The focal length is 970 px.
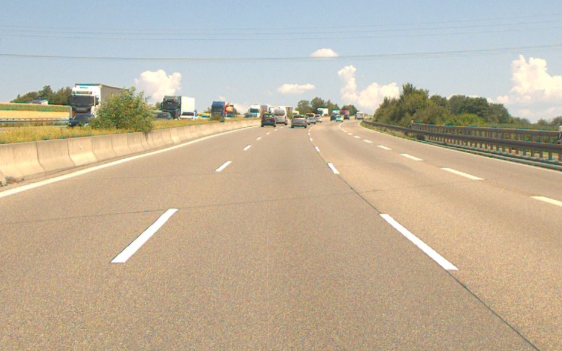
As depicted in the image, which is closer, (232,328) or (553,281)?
(232,328)

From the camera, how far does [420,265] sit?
10458mm

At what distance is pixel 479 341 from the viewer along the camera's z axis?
22.4 feet

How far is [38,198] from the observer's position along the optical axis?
18.0 m

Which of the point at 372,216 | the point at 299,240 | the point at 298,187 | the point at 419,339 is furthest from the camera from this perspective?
the point at 298,187

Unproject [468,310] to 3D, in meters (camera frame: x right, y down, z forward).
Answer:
(1.52, 1.04, 7.99)

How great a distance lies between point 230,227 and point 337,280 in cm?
477

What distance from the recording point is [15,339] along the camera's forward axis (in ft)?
22.2

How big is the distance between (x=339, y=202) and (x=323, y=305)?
10.1 m

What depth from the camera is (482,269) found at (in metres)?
10.2

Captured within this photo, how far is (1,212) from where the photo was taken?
1552 cm

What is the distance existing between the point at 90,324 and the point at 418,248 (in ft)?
18.2

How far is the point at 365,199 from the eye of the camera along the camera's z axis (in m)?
19.1

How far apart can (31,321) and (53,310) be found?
0.37 meters

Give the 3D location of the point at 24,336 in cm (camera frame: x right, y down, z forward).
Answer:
(-179, 107, 687)

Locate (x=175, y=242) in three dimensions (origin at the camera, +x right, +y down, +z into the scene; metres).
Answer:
(-1.30, 0.78, 12.05)

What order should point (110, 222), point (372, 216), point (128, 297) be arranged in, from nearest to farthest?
point (128, 297) < point (110, 222) < point (372, 216)

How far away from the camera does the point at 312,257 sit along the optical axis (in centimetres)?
1098

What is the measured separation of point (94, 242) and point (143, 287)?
348 centimetres

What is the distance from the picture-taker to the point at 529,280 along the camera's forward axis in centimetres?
957

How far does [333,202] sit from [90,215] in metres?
4.83

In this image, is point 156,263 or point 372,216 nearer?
point 156,263

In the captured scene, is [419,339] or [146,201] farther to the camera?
[146,201]
